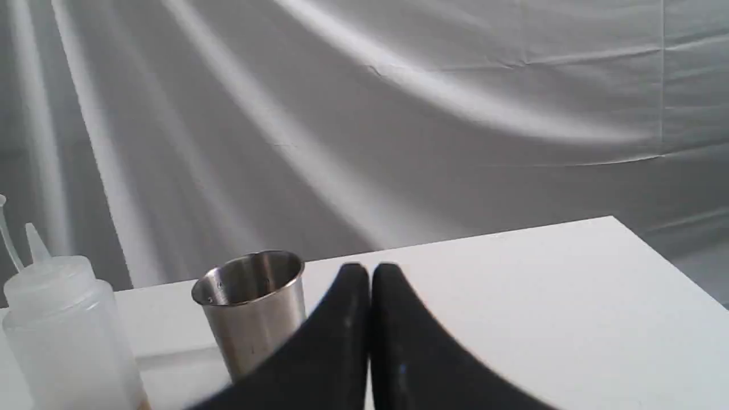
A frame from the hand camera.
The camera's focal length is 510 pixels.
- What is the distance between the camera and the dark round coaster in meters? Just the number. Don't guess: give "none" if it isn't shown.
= none
